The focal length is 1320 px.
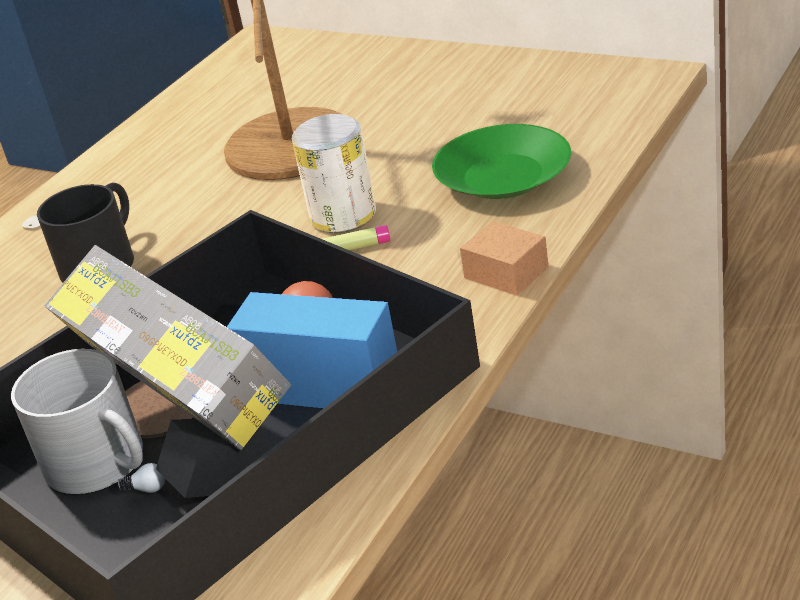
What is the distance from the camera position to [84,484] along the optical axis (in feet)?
3.721

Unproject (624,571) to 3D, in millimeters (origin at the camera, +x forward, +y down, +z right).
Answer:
(1849, 379, 313)

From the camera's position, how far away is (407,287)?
3.998 feet

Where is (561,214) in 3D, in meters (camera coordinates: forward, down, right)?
(1.398, -0.090, 0.170)

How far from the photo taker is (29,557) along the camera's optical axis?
1.080 m

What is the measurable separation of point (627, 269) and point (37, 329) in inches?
33.91

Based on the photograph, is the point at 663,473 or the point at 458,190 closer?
the point at 458,190

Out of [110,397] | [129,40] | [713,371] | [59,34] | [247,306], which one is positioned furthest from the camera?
[129,40]

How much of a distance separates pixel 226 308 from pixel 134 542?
0.323 meters

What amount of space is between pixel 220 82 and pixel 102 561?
0.883 m

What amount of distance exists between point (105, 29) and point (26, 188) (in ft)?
1.359

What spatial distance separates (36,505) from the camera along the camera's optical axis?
1143mm

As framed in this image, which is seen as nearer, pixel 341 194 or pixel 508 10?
pixel 341 194

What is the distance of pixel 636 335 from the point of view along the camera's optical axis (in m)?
1.935

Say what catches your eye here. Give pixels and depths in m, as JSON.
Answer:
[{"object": "mug", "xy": [81, 433], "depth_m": 1.105}]

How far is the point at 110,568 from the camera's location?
1.066 metres

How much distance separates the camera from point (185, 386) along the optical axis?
1.050 m

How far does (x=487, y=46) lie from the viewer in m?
1.761
